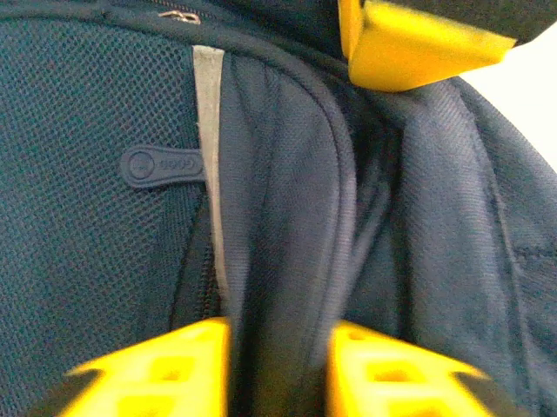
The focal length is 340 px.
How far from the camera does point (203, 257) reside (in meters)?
0.093

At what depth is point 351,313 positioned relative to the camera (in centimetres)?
8.6

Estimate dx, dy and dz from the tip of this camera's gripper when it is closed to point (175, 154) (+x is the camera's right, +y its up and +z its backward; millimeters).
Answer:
(-28, 50, -3)

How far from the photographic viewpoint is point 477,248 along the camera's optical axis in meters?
0.077

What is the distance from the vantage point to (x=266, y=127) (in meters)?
0.092

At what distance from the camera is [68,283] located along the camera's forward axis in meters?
0.101

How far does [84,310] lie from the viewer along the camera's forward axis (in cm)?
10.0

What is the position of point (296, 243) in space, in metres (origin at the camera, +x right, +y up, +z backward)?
(0.006, -0.008, -0.080)

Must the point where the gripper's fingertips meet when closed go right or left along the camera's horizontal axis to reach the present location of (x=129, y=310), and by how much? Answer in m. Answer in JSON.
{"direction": "left", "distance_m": 0.042}

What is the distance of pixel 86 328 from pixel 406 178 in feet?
0.324

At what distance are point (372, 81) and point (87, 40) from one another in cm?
8.5

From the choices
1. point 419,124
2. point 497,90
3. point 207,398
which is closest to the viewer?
point 207,398

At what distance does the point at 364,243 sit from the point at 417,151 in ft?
0.086

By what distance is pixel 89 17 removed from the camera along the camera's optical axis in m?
0.102

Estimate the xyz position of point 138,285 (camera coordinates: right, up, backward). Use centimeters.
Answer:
(-3.8, -2.1, -9.7)

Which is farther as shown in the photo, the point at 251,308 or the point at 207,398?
the point at 251,308

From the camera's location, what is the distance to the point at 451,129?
0.085 metres

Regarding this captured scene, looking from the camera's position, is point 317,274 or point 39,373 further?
point 39,373

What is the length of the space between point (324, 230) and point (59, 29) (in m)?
0.101

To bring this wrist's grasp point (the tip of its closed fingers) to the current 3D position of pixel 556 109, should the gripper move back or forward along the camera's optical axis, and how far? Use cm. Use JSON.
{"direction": "forward", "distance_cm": 3.0}

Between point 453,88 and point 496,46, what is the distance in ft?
0.086

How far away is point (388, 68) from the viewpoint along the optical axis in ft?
0.268

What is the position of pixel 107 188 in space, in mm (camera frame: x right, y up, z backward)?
(-49, 7, -100)

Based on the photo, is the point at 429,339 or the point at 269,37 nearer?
the point at 429,339

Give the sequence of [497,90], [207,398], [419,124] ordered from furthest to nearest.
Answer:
[497,90]
[419,124]
[207,398]

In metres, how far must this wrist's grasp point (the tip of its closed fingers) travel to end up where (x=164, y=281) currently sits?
0.034

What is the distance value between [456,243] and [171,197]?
0.243ft
